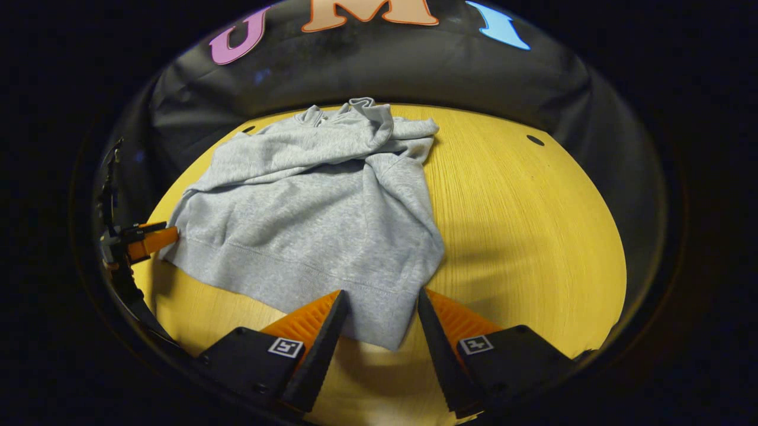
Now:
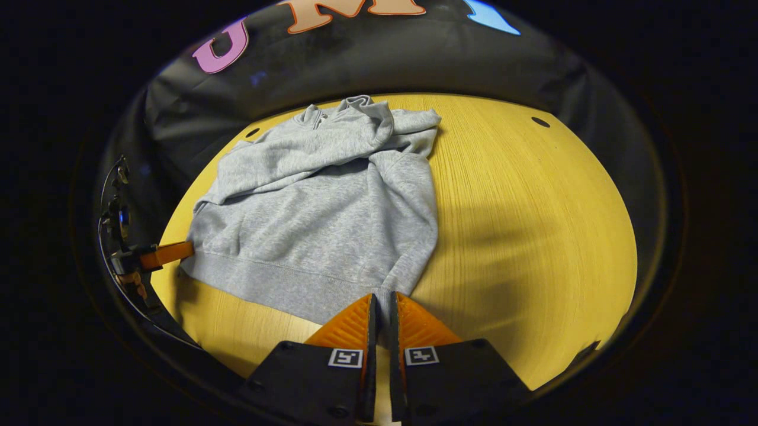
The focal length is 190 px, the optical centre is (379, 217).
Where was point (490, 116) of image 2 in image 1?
[485, 132]
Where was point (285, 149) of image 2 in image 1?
[282, 143]
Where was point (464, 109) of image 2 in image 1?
[461, 123]
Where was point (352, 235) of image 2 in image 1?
[340, 232]
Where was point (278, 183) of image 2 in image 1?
[271, 176]
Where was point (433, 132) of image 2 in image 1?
[430, 141]
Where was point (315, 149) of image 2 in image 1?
[313, 146]
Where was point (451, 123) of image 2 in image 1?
[447, 135]
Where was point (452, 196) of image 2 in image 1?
[445, 205]
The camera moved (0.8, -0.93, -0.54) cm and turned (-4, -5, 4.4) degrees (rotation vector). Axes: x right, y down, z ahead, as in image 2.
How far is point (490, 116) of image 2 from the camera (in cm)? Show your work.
Match in image 1: (485, 132)
Lens distortion: too large to triangulate
Depth: about 31.0 cm
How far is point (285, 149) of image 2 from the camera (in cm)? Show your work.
Match in image 1: (282, 143)
Lens distortion: too large to triangulate
Depth: about 22.8 cm
